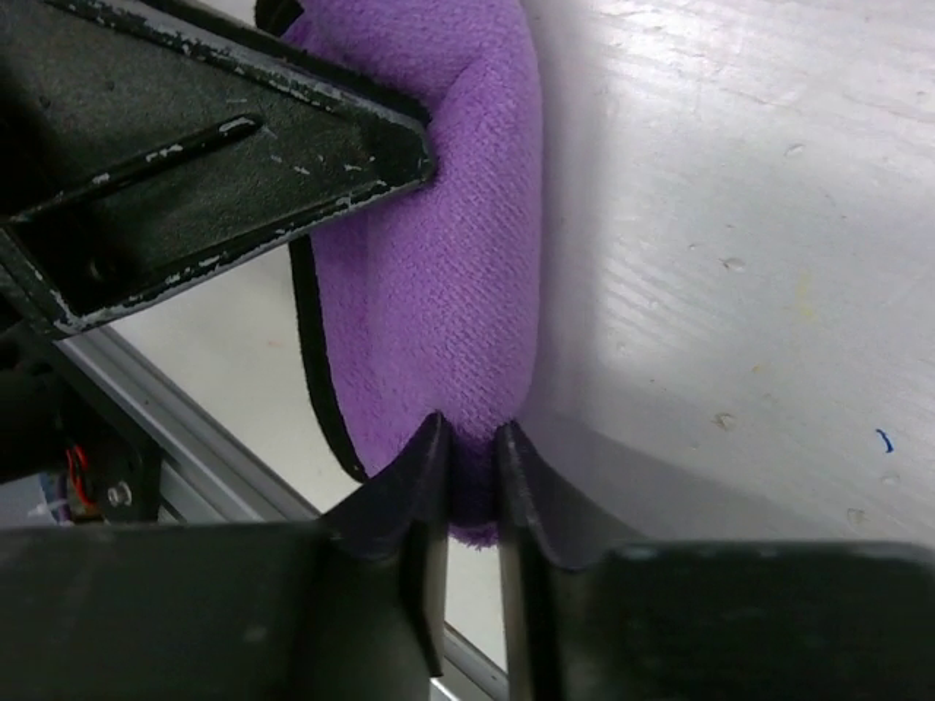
<question>Which way is the purple towel located at (x=427, y=276) from the fingertips, left or right, and how far, in centimeters?</question>
<answer>1.0 cm to the left</answer>
